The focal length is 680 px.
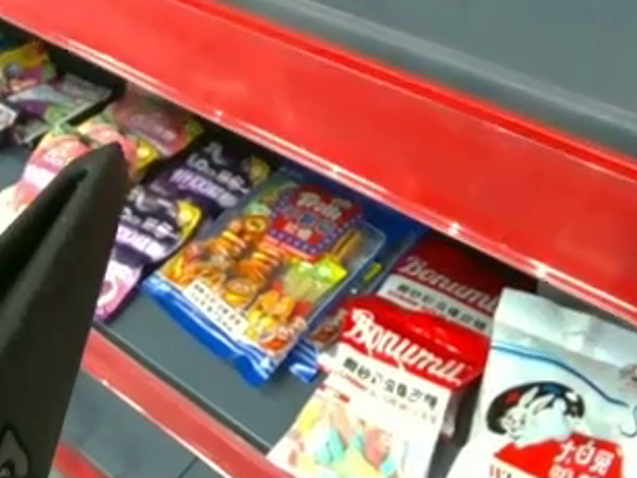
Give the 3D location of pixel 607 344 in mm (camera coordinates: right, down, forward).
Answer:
(233, 85, 553)

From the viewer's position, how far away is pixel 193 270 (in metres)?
0.66

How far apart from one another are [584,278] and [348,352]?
0.41 metres

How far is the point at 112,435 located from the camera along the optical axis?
1.03 meters

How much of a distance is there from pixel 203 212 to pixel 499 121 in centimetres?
56.8

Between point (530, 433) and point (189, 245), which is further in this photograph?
point (189, 245)

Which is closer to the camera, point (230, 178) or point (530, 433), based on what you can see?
point (530, 433)

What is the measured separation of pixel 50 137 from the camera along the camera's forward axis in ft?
2.57

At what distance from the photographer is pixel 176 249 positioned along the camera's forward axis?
70.6cm

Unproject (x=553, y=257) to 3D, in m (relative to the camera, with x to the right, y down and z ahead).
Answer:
(0.065, 0.005, 0.188)

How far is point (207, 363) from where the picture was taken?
620mm

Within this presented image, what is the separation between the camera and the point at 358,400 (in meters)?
0.56

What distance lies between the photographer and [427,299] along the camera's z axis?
2.091 feet

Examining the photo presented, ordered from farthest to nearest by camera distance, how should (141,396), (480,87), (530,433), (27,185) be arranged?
(27,185), (141,396), (530,433), (480,87)

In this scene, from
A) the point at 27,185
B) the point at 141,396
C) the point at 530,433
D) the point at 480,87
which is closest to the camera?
the point at 480,87

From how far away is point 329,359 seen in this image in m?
0.61

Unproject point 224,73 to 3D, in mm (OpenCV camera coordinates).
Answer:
(-33, -59, 239)

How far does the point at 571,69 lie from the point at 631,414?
0.41 metres

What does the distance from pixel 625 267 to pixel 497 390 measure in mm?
382

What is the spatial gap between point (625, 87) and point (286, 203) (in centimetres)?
53.2

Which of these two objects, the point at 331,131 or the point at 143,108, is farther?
the point at 143,108

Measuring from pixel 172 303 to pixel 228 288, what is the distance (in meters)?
0.05

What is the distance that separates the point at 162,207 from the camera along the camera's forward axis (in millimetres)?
741
